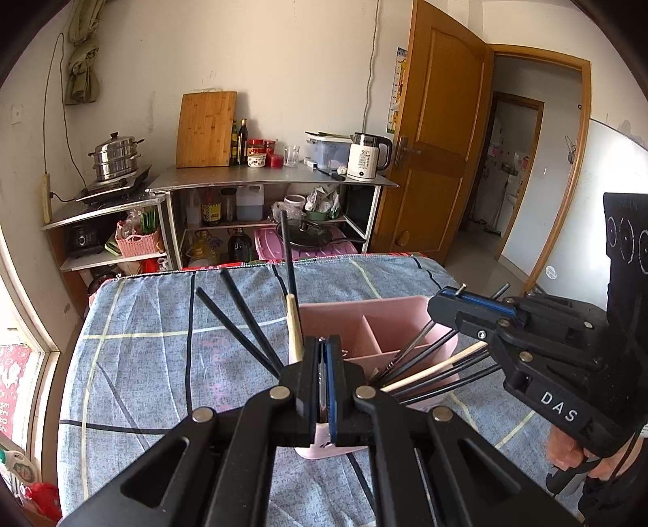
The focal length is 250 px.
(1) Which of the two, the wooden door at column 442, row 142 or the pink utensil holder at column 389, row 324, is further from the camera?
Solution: the wooden door
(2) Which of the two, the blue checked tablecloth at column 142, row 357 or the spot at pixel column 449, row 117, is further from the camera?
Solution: the spot at pixel column 449, row 117
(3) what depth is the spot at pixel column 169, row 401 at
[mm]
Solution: 232 mm
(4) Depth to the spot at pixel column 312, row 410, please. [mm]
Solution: 74 mm
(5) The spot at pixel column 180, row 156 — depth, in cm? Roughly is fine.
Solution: 108 cm
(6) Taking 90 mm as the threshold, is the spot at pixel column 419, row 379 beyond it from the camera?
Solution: yes
